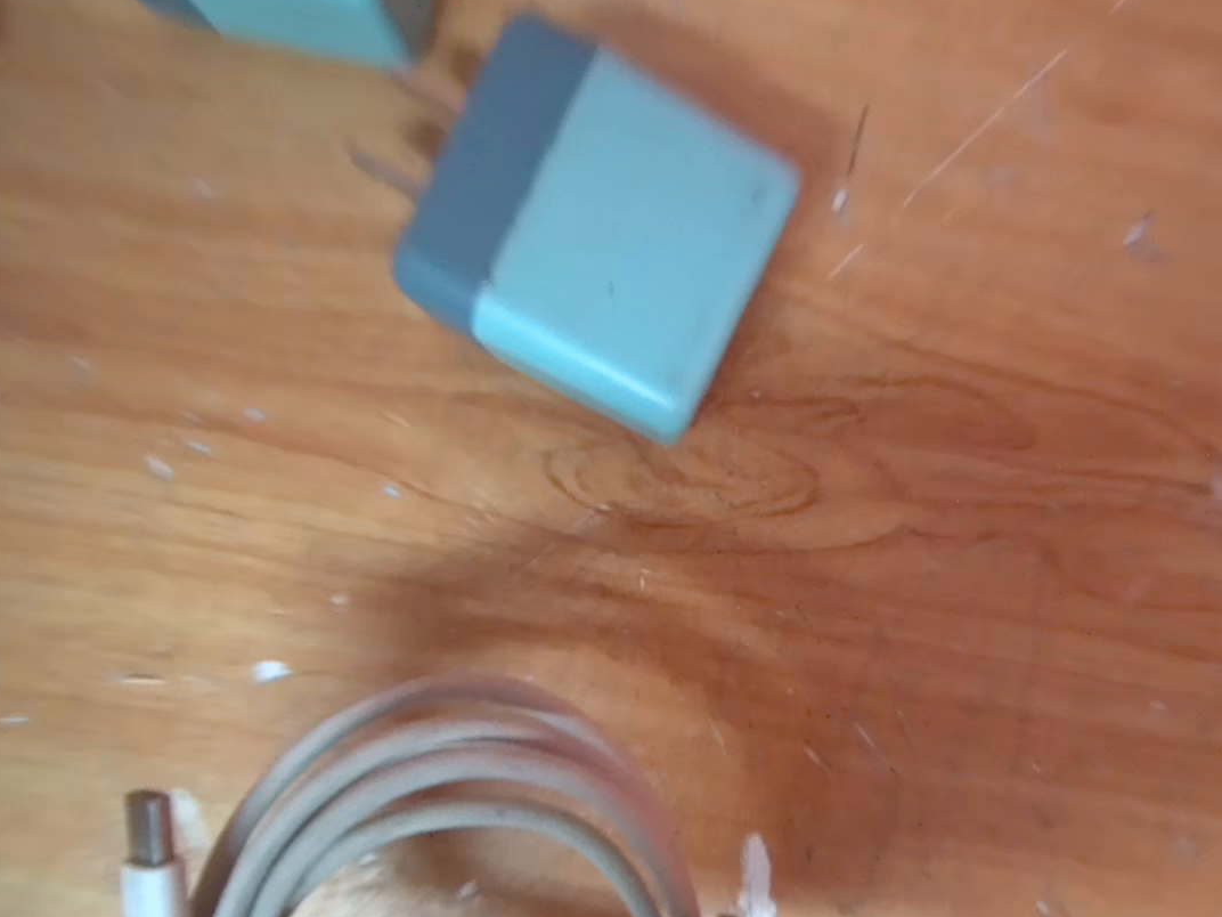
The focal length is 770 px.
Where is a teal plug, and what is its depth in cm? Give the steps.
Location: (603, 210)
Edge pixels: (443, 150), (745, 303)
Size in pixels = √((745 − 443)² + (303 − 150)²) = 339 px
Actual size ≈ 4.6 cm
Distance from the camera = focal length × actual size / size in pixels = 770 × 4.6 / 339 = 10.4 cm
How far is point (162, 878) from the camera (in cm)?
8.8
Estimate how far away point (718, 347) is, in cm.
10.8
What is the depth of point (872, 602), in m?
0.134
